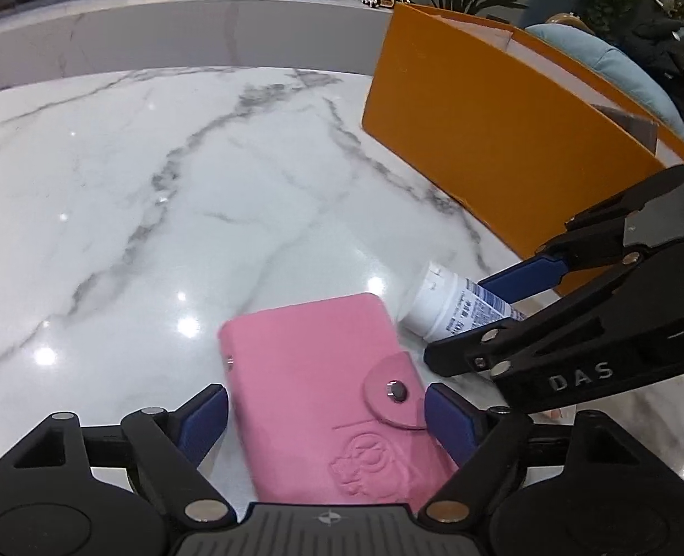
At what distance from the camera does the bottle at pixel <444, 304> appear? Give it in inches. 6.8 inches.
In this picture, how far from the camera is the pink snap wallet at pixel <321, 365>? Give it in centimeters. 13.8 centimeters.
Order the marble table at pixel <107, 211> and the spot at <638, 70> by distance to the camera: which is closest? The marble table at pixel <107, 211>.
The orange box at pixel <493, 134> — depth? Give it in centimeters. 24.5 centimeters.
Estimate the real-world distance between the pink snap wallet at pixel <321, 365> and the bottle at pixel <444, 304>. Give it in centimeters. 6.5 centimeters.
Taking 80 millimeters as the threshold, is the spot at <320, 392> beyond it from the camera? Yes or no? Yes.
